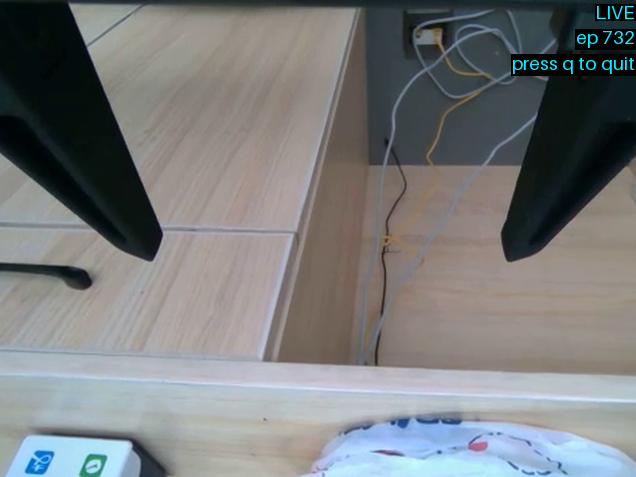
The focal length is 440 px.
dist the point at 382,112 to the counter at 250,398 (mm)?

948

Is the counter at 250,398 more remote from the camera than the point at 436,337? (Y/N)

N

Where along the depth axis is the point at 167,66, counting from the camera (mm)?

678

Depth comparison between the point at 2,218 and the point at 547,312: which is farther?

point at 547,312

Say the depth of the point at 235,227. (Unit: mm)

410

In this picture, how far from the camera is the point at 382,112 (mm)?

1128

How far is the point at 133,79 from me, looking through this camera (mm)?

652

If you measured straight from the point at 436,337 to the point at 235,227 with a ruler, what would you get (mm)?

553

